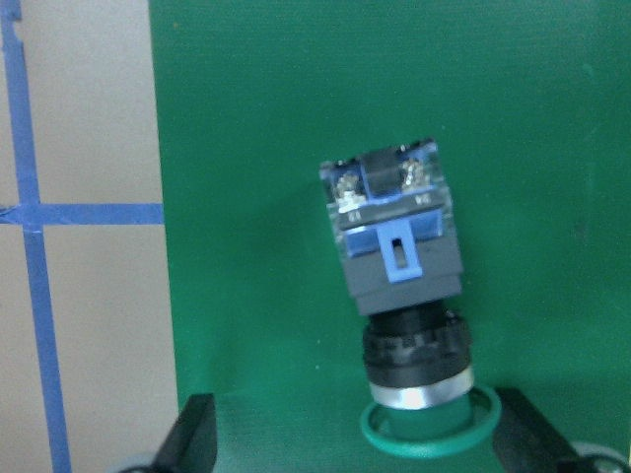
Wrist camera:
Centering the tool tip on the end green button @ (x=398, y=255) calls for a sideways translation of 1.0 centimetres to the right.
The camera sees the end green button @ (x=398, y=255) at a depth of 12.4 centimetres.
In image space, the end effector points at the end green button @ (x=398, y=255) after moving up.
